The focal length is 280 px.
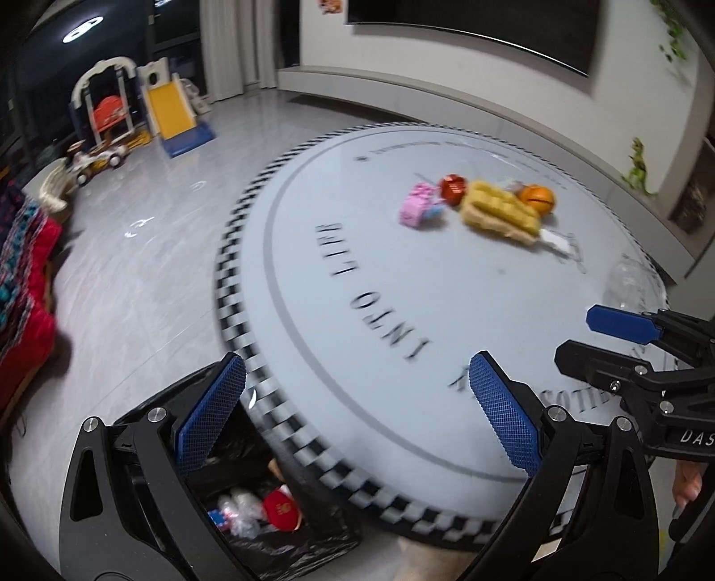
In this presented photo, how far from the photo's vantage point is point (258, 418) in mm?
175

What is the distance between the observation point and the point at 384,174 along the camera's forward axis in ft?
1.30

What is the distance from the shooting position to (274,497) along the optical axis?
0.39m

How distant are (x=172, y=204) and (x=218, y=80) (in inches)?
97.08

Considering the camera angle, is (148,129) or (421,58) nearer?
(421,58)

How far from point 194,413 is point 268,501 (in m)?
0.51

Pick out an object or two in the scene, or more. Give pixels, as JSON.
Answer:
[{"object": "black-lined bin", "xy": [286, 554]}]

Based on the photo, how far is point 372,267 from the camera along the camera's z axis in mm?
273

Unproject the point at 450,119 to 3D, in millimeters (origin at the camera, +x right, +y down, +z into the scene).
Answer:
(481, -887, 1225)

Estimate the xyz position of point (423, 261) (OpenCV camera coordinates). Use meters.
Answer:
(0.066, -0.025, 0.281)

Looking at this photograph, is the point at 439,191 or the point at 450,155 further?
the point at 450,155

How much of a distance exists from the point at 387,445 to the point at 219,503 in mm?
466

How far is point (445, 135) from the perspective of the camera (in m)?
0.54

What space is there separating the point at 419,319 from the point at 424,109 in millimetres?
1497

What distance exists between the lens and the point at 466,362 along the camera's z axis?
0.694ft

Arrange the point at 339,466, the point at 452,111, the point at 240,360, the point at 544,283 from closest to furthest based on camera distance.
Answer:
the point at 240,360, the point at 339,466, the point at 544,283, the point at 452,111

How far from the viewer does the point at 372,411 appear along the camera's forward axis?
0.606ft

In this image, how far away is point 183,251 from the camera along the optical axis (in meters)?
0.84
